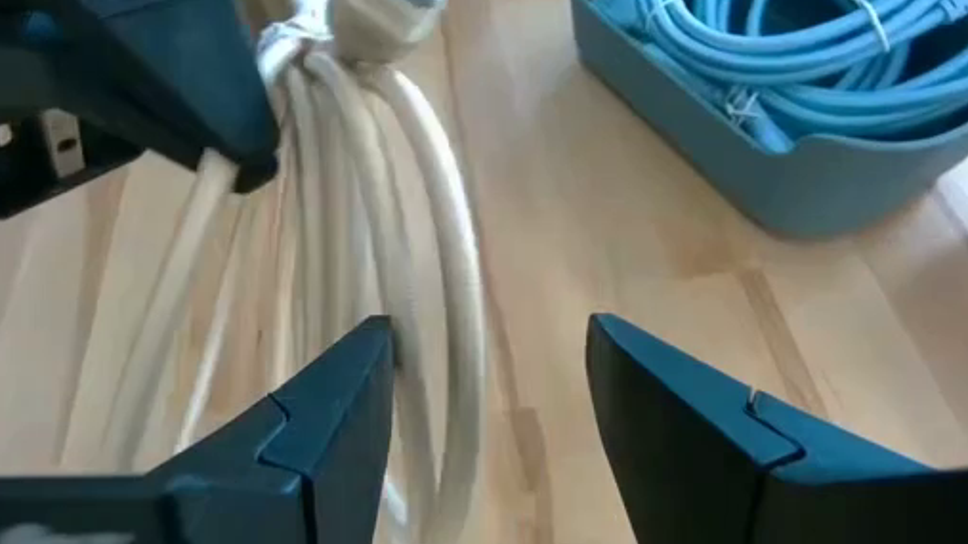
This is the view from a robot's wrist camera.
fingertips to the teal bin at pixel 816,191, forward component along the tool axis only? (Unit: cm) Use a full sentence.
The teal bin at pixel 816,191 lies ahead of the gripper tips, along the gripper axis, by 14.0 centimeters.
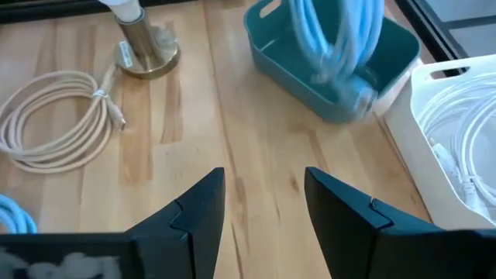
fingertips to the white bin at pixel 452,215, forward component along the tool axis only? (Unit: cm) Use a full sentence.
The white bin at pixel 452,215 lies ahead of the gripper tips, along the gripper axis, by 12.3 centimeters.
